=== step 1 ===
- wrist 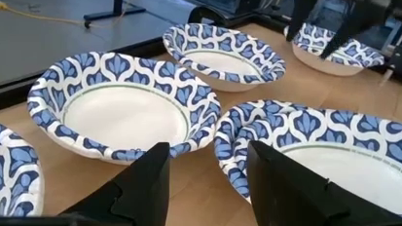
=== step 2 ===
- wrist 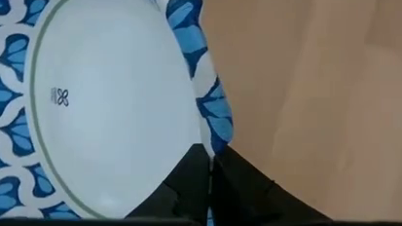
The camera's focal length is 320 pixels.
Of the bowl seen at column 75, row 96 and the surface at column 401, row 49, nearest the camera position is the bowl seen at column 75, row 96.
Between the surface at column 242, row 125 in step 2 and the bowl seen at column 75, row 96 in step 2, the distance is 5.2 in.
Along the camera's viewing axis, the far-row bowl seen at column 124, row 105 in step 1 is 13.9 in out.
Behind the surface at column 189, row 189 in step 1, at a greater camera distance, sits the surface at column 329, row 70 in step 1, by 11.7 in.
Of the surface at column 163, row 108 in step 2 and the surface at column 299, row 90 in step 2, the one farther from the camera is the surface at column 299, row 90 in step 2.
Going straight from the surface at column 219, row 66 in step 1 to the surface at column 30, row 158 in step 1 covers 13.3 in.
